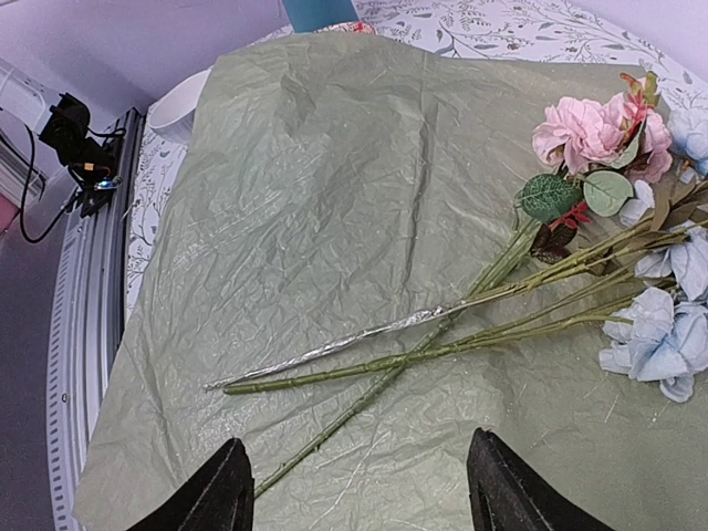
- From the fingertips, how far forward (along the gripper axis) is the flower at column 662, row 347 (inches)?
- 2.3 in
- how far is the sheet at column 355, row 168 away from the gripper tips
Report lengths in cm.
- 25.8 cm
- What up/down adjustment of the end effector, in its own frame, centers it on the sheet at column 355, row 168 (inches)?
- up 1.1 in
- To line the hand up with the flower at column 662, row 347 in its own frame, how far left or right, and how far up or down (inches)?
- right 6.6 in, down 0.9 in
